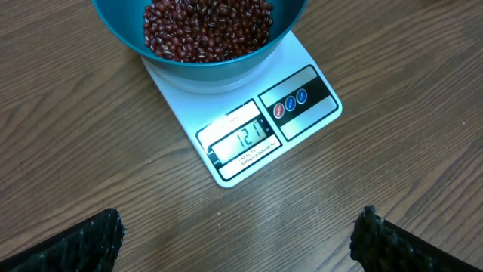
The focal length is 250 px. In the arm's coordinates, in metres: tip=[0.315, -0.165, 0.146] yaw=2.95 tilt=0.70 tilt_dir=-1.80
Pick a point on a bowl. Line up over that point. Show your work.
Bowl: at (119, 12)
Where the gripper would land: (236, 208)
Error right in the image ≈ -0.097 m
Error up in the image ≈ 0.155 m
Image right, in the arm's axes = (cos(yaw), sin(yaw)) = (cos(2.95), sin(2.95)) = (-0.982, 0.190)
Image up, in the arm's axes = (-sin(yaw), cos(yaw)) = (-0.190, -0.982)
Move = error right × image right + error up × image up = -0.097 × (-0.982, 0.190) + 0.155 × (-0.190, -0.982) = (0.066, -0.171) m
Goal = tip + move = (0.315, -0.165) + (0.066, -0.171) = (0.381, -0.336) m
Distance to move = √(0.066² + (-0.171)²) = 0.183 m
Lined up before moving (within 0.02 m)? 0.183 ≥ 0.02, so no
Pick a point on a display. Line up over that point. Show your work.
Display: at (249, 135)
Where the gripper would land: (236, 208)
Error right in the image ≈ 0.012 m
Error up in the image ≈ 0.070 m
Image right, in the arm's axes = (cos(yaw), sin(yaw)) = (cos(2.95), sin(2.95)) = (-0.982, 0.190)
Image up, in the arm's axes = (-sin(yaw), cos(yaw)) = (-0.190, -0.982)
Move = error right × image right + error up × image up = 0.012 × (-0.982, 0.190) + 0.070 × (-0.190, -0.982) = (-0.025, -0.066) m
Goal = tip + move = (0.315, -0.165) + (-0.025, -0.066) = (0.290, -0.231) m
Distance to move = √((-0.025)² + (-0.066)²) = 0.071 m
Lined up before moving (within 0.02 m)? 0.071 ≥ 0.02, so no
